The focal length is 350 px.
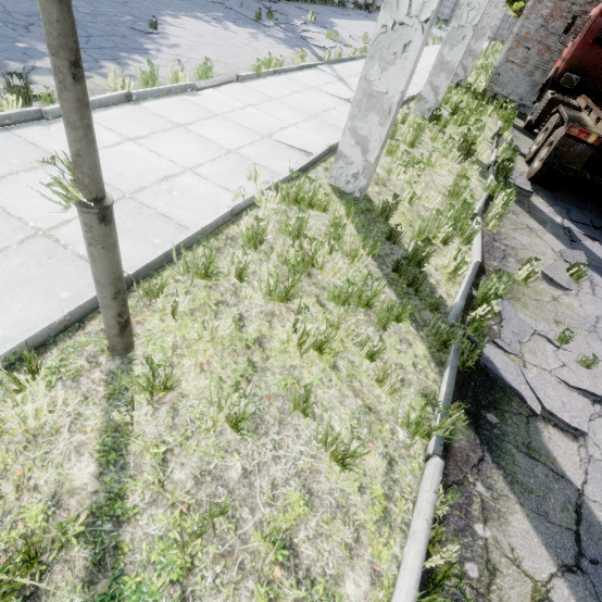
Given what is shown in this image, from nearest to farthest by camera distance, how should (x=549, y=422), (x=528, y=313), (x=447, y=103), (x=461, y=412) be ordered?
(x=461, y=412), (x=549, y=422), (x=528, y=313), (x=447, y=103)

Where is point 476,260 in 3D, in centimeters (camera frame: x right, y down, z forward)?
(226, -53, 433)

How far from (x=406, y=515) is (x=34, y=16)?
36.8ft

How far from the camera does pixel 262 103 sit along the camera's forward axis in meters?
7.22

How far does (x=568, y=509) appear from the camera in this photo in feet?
8.79

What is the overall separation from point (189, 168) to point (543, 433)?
5068 millimetres

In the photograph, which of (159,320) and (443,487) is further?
(159,320)

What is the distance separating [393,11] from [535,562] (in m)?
5.35

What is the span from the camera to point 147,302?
3109 mm

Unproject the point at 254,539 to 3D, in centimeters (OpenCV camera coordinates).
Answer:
(-26, 140, 214)

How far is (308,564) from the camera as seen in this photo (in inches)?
83.1

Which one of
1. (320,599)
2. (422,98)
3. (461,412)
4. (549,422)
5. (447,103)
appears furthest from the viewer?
(447,103)

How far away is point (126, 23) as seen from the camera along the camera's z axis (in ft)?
29.1

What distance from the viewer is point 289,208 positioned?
4682 millimetres

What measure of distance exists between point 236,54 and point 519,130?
9.78m

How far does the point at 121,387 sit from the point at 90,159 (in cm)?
160

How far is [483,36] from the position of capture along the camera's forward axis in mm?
12862

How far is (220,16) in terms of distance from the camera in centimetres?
1241

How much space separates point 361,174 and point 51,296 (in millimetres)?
4118

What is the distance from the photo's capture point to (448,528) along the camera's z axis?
2400 mm

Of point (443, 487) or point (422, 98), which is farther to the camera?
point (422, 98)

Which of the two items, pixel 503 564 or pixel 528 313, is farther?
pixel 528 313

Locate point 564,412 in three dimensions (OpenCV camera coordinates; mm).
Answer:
(2505, 1048, 3233)
